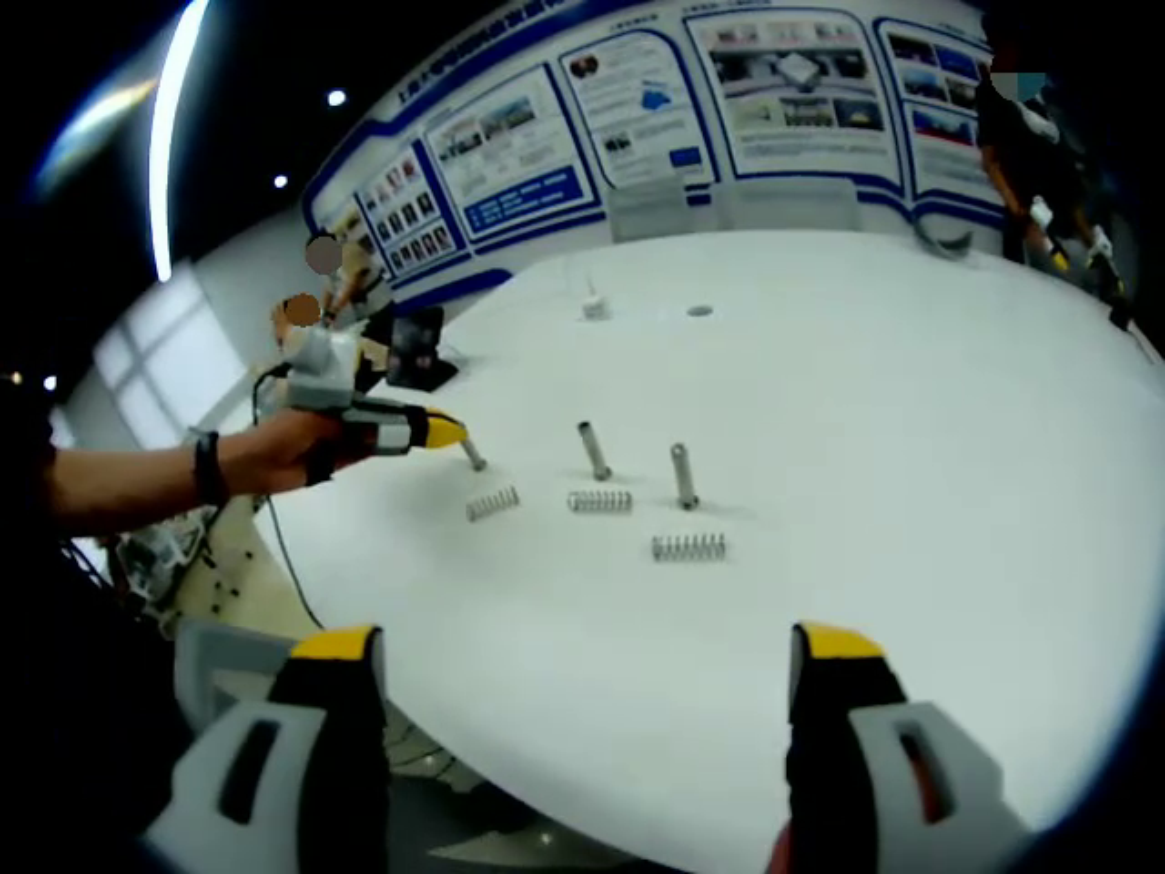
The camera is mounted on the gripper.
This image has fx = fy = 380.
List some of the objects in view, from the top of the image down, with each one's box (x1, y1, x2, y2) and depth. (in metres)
1. black electronic device: [386, 308, 459, 391]; 0.646 m
2. metal cylindrical rod: [577, 422, 612, 481]; 0.329 m
3. metal cylindrical rod: [672, 442, 699, 510]; 0.278 m
4. metal spring: [466, 486, 519, 523]; 0.354 m
5. metal spring: [568, 490, 633, 513]; 0.310 m
6. metal spring: [652, 534, 726, 561]; 0.248 m

